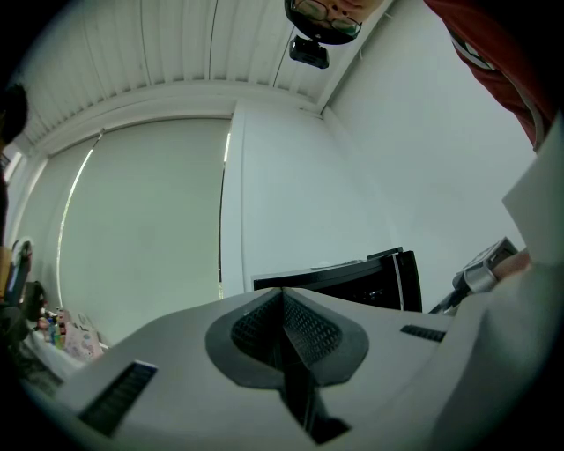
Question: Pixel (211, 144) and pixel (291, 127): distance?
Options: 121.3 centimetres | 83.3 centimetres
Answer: 83.3 centimetres

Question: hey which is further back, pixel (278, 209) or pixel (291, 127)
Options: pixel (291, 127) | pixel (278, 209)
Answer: pixel (291, 127)

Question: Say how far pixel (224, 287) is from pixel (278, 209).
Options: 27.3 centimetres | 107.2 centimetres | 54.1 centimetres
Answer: 54.1 centimetres

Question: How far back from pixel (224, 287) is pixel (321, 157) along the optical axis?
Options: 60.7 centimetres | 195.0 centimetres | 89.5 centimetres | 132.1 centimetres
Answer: 60.7 centimetres

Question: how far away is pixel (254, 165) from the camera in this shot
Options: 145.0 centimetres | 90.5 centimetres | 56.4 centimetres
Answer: 90.5 centimetres

